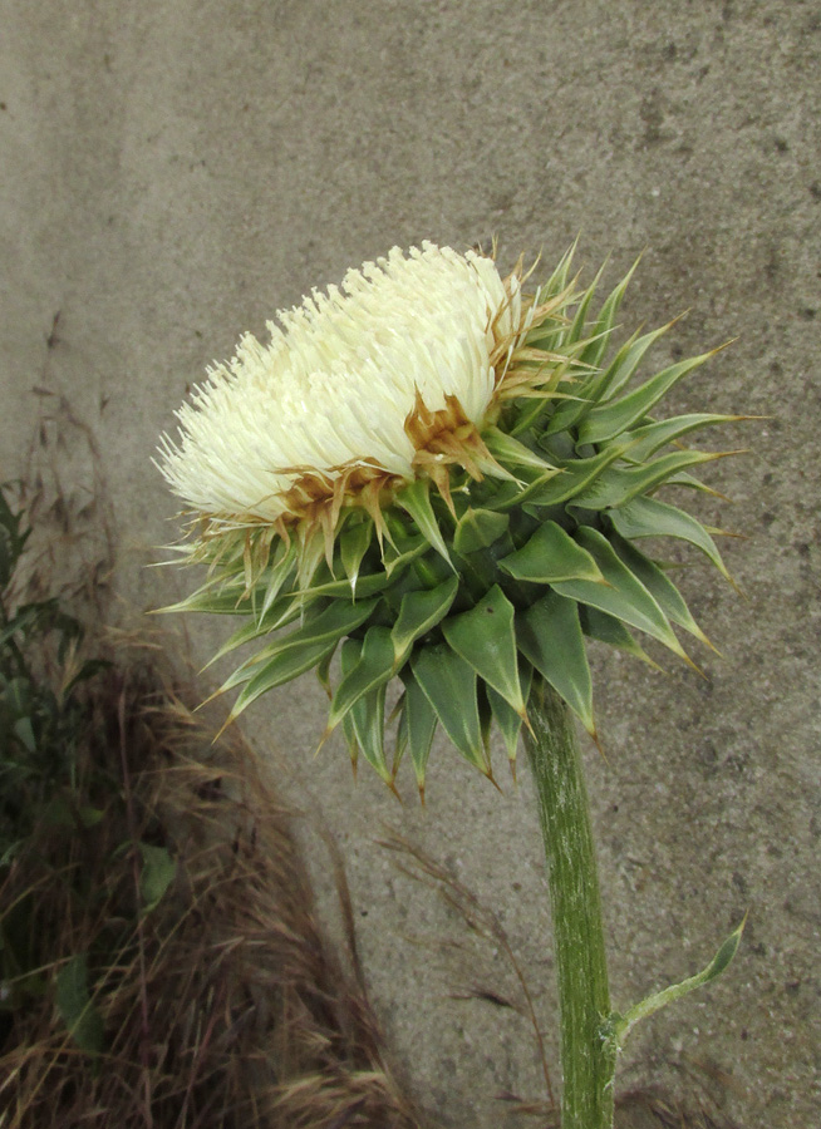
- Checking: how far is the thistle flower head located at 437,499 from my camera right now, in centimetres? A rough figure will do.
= 13
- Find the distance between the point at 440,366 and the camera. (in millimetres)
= 131
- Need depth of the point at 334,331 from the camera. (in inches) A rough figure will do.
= 6
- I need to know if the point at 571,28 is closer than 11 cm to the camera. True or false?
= False
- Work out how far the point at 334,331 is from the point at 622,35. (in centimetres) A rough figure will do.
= 6
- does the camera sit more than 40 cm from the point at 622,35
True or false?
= False
